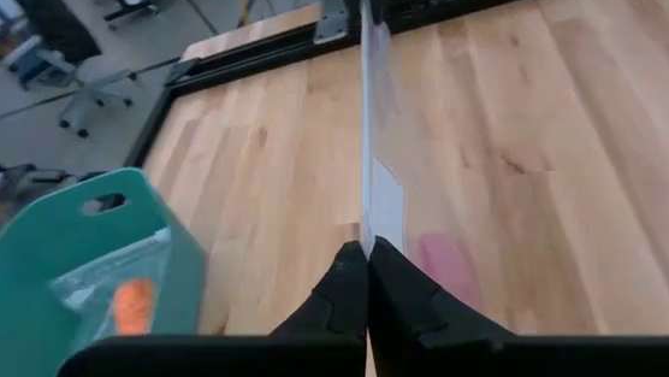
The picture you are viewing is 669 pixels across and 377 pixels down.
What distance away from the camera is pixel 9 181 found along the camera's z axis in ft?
8.213

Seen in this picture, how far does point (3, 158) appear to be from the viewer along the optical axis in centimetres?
303.4

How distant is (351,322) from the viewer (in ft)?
0.205

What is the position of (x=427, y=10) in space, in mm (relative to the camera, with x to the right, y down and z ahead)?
(130, -249, 548)

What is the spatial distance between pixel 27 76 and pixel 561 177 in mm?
3178

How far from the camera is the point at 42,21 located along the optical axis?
2336 mm

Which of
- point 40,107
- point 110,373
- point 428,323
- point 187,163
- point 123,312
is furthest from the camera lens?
point 40,107

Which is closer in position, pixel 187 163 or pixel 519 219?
pixel 519 219

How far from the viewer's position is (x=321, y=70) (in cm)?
58.6

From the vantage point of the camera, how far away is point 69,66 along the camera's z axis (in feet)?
8.356

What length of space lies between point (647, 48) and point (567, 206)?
0.701 ft

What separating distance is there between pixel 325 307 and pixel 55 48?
10.169 feet

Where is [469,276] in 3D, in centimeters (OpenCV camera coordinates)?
(11.0, 7.2, 31.8)

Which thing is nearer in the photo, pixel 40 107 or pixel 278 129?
pixel 278 129

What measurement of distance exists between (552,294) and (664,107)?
0.698 feet

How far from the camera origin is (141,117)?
2661 millimetres

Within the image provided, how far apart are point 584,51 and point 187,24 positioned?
361.6 cm

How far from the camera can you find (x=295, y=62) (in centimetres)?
62.3

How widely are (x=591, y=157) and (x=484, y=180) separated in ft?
0.301

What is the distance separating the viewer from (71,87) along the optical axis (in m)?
3.270

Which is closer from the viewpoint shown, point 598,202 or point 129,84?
point 598,202

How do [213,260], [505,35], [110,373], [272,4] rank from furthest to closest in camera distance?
1. [272,4]
2. [505,35]
3. [213,260]
4. [110,373]

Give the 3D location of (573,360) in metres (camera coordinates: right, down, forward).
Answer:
(0.021, 0.015, 0.034)
